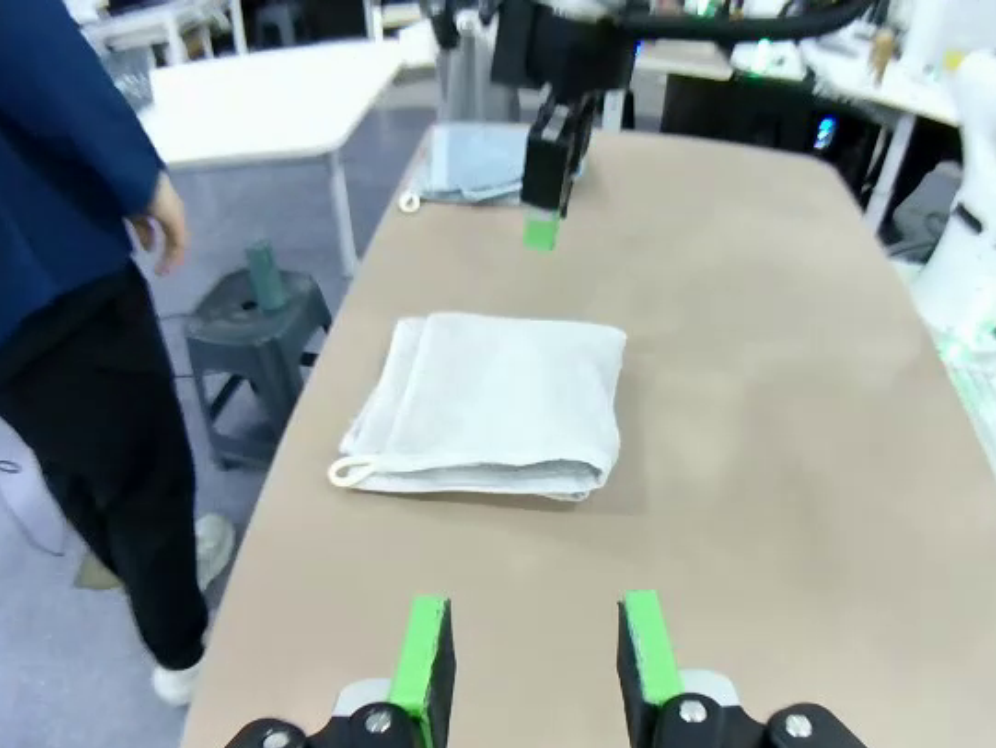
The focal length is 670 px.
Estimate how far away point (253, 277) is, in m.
1.292
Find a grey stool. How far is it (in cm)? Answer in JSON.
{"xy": [245, 341], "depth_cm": 126.8}
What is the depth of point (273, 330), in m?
1.289
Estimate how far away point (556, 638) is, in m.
0.397
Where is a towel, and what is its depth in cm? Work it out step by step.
Pixel: (486, 404)
Edge pixels: (367, 400), (613, 413)
Apparent size = √((613 - 367)² + (413 - 400)²) = 246 px
Actual size ≈ 19.5 cm
Distance = focal length · actual size / apparent size = 670 · 19.5 / 246 = 53.1 cm
